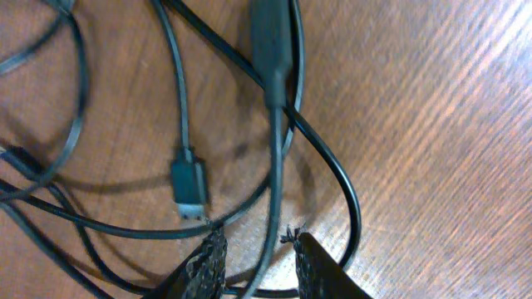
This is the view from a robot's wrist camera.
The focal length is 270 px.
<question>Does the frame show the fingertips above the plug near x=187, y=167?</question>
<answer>No.</answer>
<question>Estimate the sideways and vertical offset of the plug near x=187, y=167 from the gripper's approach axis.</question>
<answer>2.9 cm to the left / 2.2 cm up.</answer>
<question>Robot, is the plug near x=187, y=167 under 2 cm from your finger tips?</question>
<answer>No.</answer>
